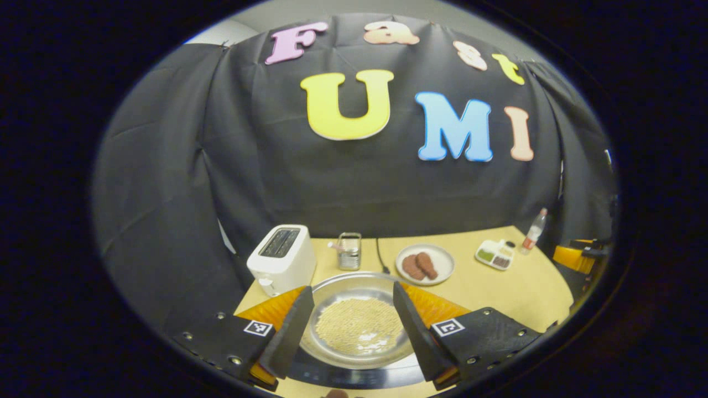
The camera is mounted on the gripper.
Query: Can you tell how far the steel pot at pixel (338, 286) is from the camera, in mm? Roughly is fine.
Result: 382 mm
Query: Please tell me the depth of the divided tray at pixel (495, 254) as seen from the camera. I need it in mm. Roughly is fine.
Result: 474 mm
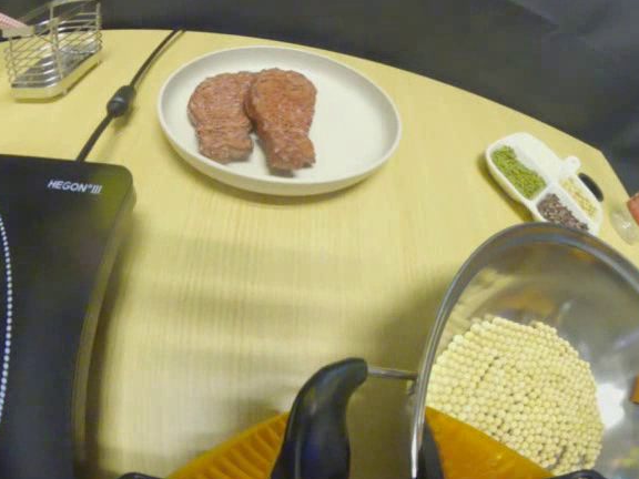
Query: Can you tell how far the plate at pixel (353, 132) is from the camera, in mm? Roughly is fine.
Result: 305 mm
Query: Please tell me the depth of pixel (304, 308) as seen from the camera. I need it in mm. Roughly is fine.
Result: 208 mm
